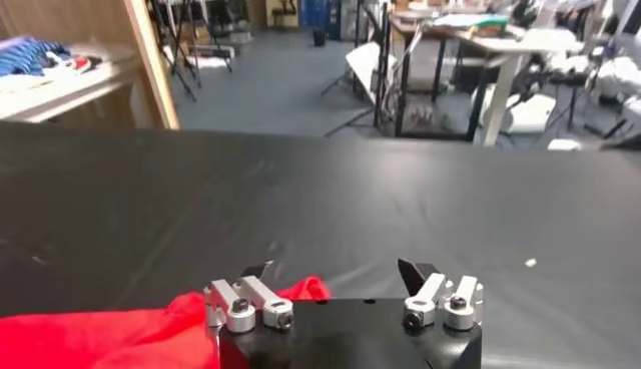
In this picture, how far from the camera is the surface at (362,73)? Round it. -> Approximately 2.94 meters.
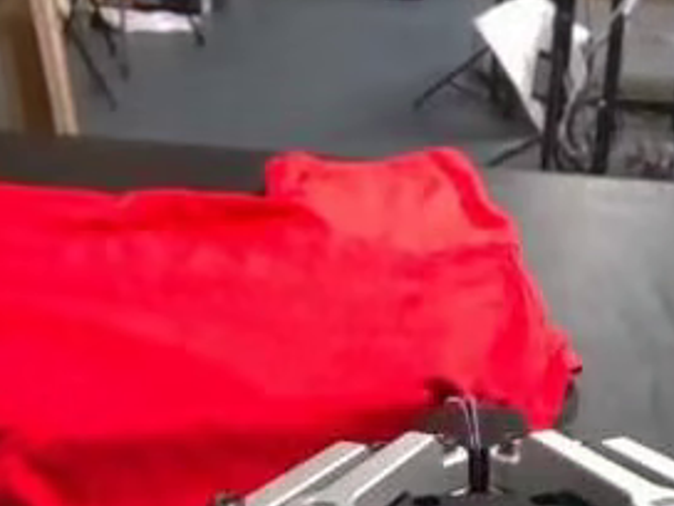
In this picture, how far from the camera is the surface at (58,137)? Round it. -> Approximately 0.64 meters.
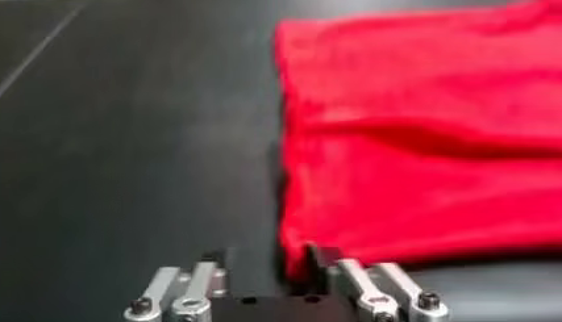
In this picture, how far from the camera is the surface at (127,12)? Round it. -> Approximately 0.56 meters.
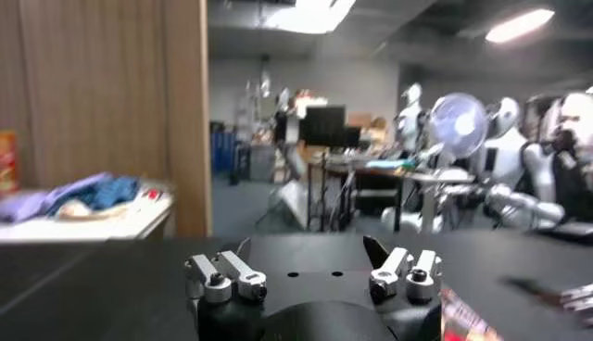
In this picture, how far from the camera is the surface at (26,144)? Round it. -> Approximately 1.17 meters.
